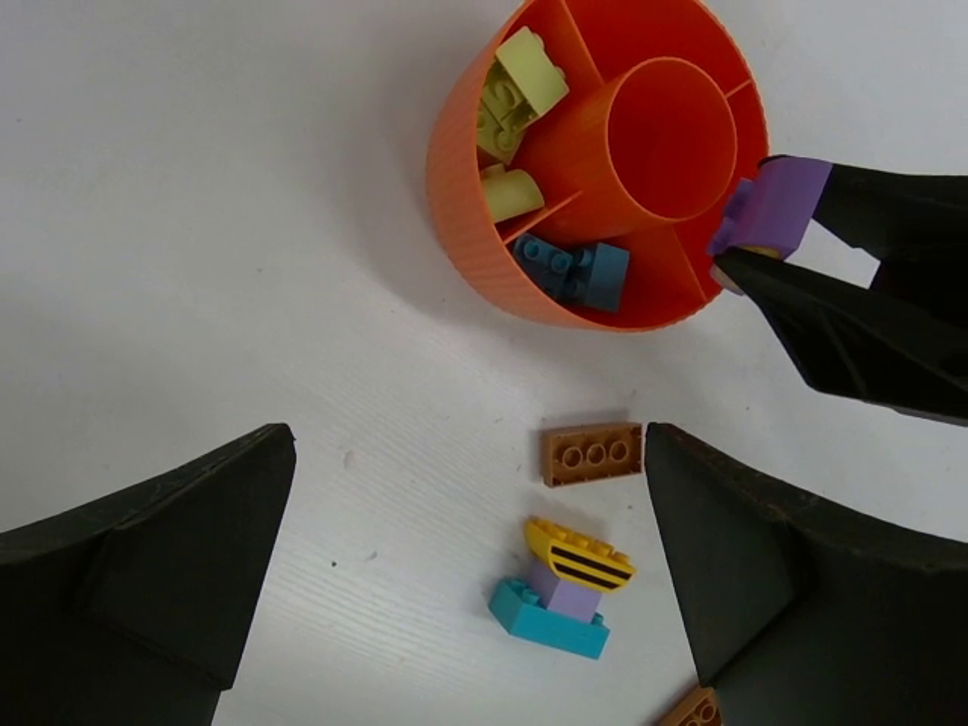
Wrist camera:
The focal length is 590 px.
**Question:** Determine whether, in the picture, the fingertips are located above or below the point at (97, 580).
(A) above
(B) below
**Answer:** A

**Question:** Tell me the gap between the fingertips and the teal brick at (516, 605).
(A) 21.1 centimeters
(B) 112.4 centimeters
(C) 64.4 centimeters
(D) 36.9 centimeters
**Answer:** A

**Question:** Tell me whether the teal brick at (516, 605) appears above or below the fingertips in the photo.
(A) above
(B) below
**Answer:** B

